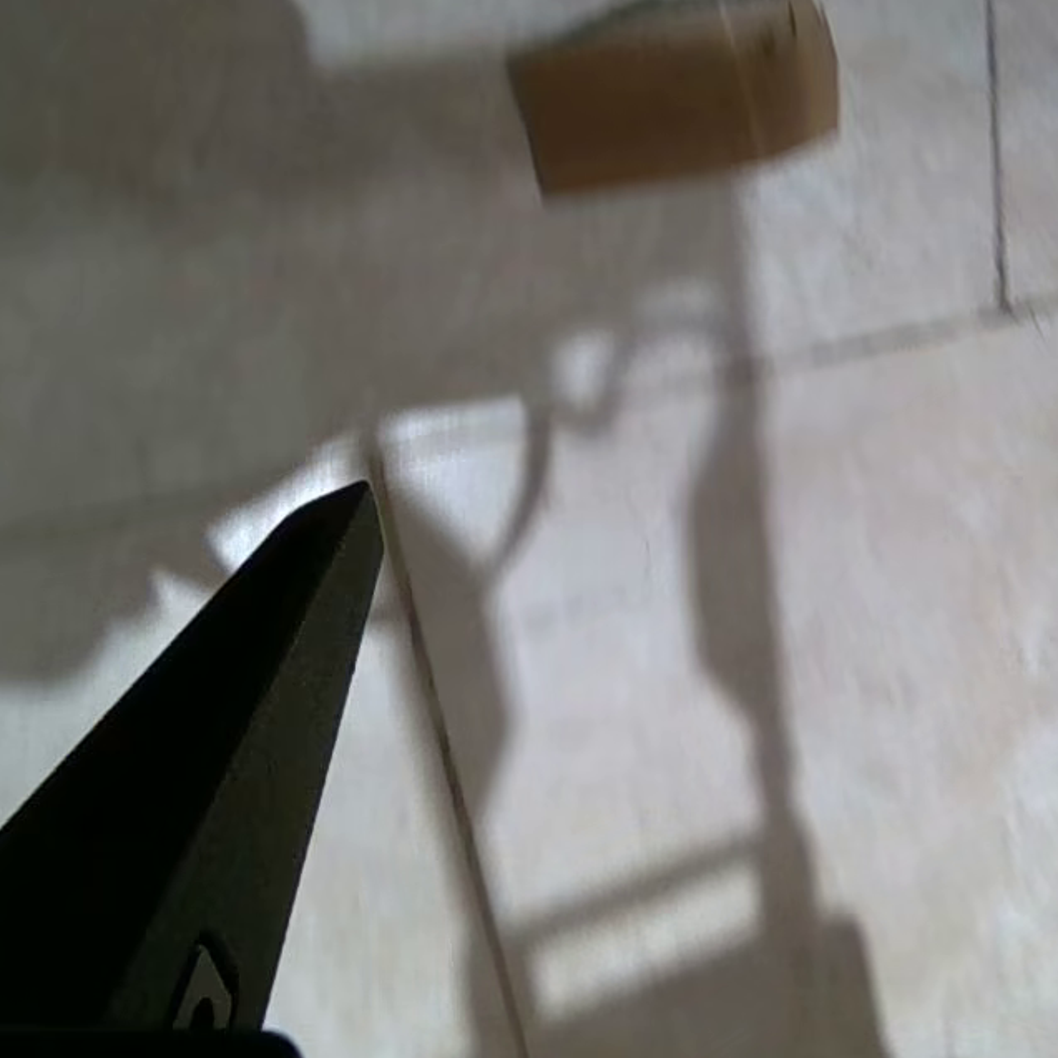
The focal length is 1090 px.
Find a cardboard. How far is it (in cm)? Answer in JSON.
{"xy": [681, 87], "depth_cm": 24.7}
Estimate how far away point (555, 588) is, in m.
0.305
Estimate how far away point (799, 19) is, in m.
0.277
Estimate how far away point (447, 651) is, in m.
0.297
